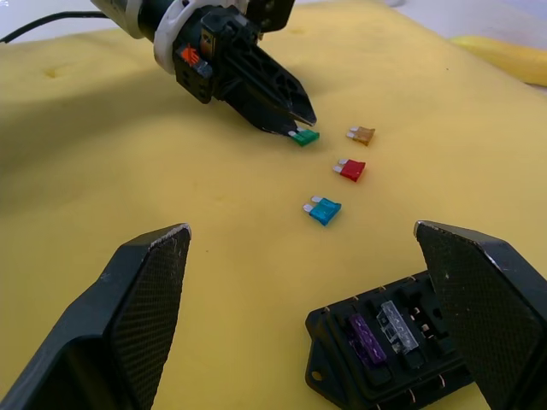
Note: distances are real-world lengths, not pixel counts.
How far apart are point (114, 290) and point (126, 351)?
11 millimetres

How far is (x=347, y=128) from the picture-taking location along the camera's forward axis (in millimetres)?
291

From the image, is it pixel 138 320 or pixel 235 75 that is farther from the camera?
pixel 235 75

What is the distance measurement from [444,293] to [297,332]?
9.9cm

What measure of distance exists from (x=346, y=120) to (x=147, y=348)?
0.268m

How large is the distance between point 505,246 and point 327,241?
13.8 cm

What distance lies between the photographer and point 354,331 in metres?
0.146

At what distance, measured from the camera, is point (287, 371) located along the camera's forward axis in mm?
160

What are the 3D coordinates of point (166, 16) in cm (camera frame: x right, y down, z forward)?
(-7.3, -12.8, 22.9)

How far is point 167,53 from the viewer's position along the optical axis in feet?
0.792

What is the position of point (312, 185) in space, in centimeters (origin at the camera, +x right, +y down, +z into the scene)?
(2.8, -1.3, 24.1)

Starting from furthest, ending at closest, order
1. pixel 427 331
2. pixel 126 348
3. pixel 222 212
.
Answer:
pixel 222 212, pixel 427 331, pixel 126 348

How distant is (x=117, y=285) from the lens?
65 mm

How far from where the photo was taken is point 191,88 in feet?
0.851

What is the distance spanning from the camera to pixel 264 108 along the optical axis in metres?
0.266

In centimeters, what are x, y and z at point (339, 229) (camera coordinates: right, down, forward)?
(4.3, 1.6, 21.8)

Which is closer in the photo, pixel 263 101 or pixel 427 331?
pixel 427 331

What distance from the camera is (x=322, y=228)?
0.712 ft

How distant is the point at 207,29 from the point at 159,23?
0.149 ft

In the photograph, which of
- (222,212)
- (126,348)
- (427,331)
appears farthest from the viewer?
(222,212)

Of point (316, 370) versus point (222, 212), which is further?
point (222, 212)

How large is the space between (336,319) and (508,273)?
95mm

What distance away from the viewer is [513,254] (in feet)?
0.237
